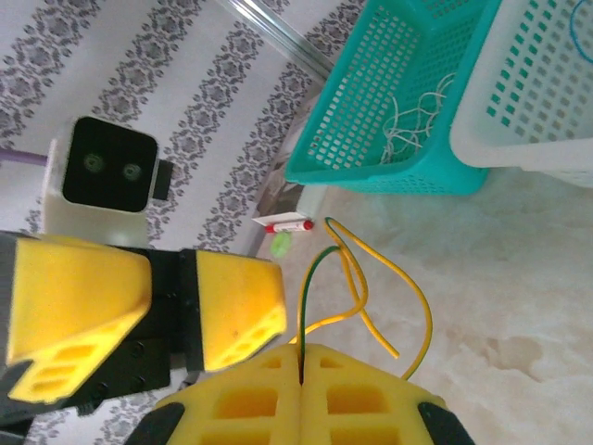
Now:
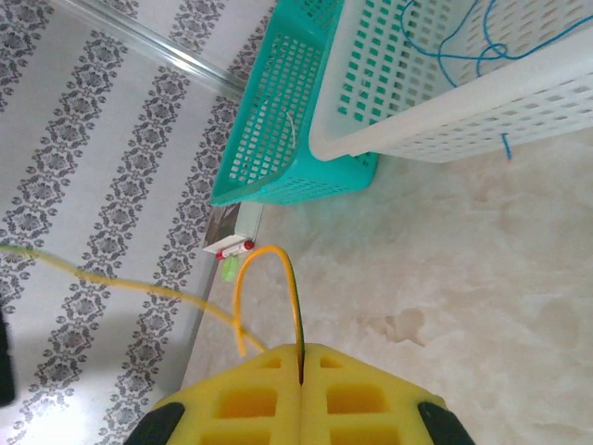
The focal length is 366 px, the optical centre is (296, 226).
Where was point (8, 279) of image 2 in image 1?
hidden
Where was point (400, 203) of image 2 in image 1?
[517, 220]
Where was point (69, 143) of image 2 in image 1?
[137, 88]
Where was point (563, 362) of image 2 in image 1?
out of view
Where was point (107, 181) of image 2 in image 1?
[167, 133]
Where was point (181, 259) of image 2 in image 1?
[226, 224]
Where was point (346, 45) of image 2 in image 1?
[506, 39]
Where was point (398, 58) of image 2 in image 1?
[557, 61]
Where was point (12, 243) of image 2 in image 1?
hidden
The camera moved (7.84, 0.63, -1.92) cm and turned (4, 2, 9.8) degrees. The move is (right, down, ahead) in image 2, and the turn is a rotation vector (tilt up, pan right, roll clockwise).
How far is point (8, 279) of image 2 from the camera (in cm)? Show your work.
Match in image 1: hidden, so can't triangulate
Estimated depth ≈ 61.8 cm
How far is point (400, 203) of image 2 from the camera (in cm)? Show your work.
Match in image 1: (517, 220)
Lens distortion: small
Without the rotation = (517, 220) rotated by (-4, -2, -9.8) degrees = (498, 210)
Shift in x = 498 − 400 = 98 px
Pixels from centre = 498 − 296 = 202 px
Depth = (focal length × move right − pixels from centre × move ahead) ÷ shift = (366 × 7.84 − 202 × (-1.92)) ÷ 98 = (2869.44 − (-387.84)) ÷ 98 = 3257.28 ÷ 98 = 33.2 cm
